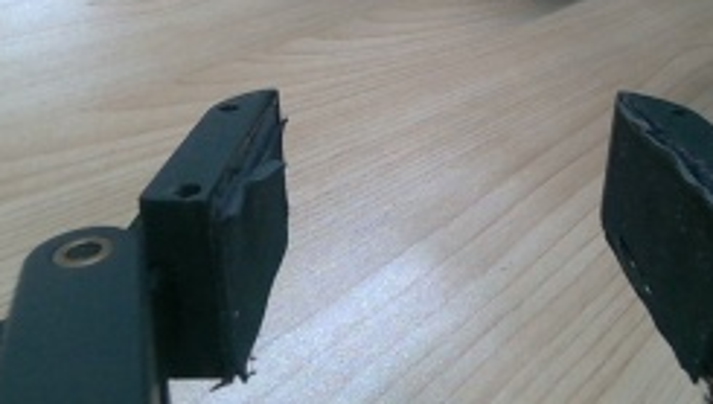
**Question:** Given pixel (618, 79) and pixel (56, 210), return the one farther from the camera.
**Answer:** pixel (618, 79)

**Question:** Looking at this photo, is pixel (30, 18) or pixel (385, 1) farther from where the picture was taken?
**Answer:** pixel (385, 1)

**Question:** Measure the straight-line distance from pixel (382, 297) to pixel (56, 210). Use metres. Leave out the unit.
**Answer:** 0.101

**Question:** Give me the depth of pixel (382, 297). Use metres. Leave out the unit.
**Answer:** 0.200

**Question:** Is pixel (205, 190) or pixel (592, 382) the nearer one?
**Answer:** pixel (205, 190)

